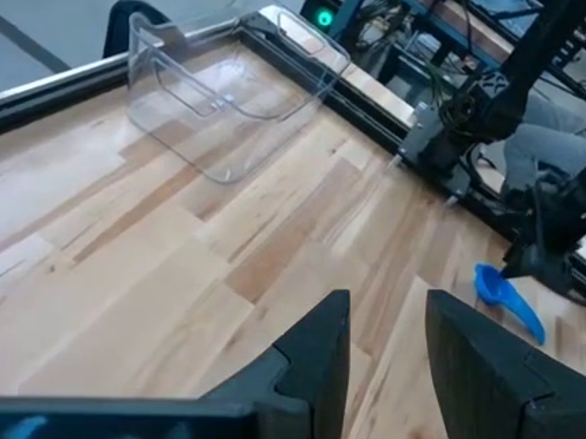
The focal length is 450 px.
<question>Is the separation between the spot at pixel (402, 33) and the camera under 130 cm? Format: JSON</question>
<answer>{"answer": false}</answer>
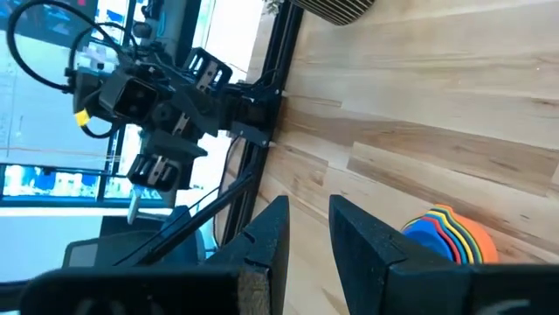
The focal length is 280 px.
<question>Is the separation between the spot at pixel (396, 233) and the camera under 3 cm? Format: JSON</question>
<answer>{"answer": false}</answer>
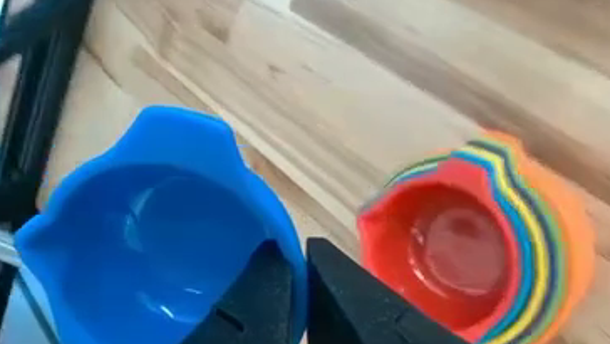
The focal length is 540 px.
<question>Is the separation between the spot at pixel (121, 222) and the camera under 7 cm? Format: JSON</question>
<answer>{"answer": false}</answer>
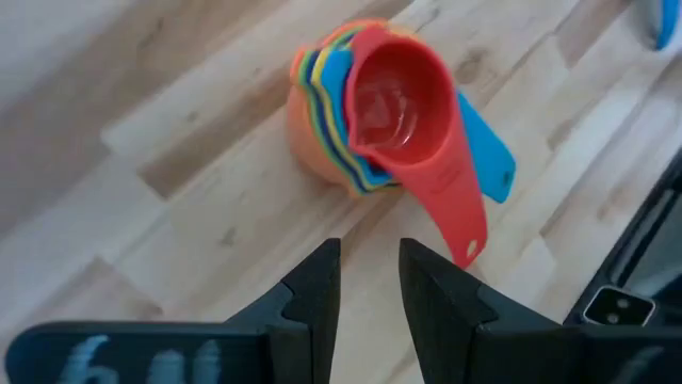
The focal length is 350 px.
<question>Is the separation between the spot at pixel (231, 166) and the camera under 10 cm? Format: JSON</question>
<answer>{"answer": false}</answer>
